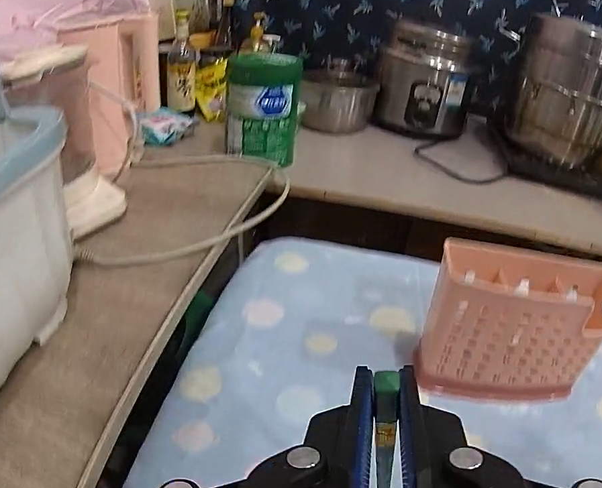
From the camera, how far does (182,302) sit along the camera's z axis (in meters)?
0.397

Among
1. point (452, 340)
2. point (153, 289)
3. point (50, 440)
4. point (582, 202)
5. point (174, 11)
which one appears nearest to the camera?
point (50, 440)

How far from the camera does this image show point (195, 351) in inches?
16.76

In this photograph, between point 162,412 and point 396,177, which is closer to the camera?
point 162,412

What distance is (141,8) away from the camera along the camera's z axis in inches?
32.04

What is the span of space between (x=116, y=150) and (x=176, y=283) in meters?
0.309

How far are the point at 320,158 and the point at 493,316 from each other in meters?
0.513

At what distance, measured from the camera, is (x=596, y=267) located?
33.5 centimetres

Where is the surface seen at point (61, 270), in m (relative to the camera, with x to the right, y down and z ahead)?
(-0.215, 0.019, 0.322)

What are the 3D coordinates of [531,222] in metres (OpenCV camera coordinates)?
(0.393, -0.041, 0.630)

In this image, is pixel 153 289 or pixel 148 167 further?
pixel 148 167

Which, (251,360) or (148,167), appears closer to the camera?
(251,360)

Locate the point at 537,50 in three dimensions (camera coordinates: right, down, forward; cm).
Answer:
(46.4, -41.6, 68.5)

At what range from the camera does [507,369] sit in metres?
0.349

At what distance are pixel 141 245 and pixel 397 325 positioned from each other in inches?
12.48

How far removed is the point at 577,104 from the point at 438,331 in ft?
2.064

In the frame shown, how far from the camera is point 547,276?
1.153 feet

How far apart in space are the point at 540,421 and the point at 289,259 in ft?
1.235

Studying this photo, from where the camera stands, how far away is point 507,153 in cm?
80.2

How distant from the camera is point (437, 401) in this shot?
14.71 inches

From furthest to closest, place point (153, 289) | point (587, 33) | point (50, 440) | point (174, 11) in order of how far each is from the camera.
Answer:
1. point (174, 11)
2. point (587, 33)
3. point (153, 289)
4. point (50, 440)

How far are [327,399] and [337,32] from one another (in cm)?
103.2

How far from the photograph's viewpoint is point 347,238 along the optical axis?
2.675ft
